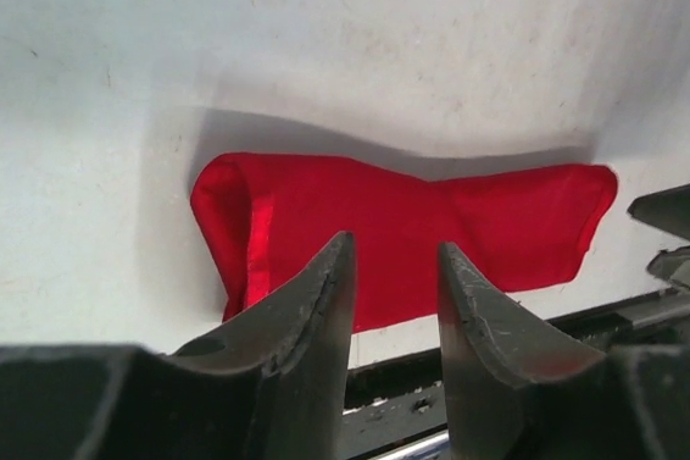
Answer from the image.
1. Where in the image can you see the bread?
This photo doesn't show any bread.
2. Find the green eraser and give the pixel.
I don't see a green eraser.
